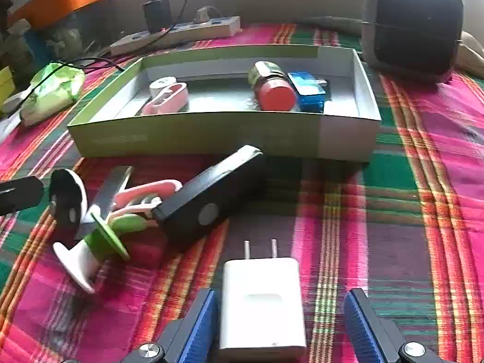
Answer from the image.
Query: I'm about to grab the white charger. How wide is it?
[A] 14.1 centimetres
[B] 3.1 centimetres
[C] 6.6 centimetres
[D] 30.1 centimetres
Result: B
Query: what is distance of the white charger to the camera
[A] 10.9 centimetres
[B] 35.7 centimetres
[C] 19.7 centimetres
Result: A
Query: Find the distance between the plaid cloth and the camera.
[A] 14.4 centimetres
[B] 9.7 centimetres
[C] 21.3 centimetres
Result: A
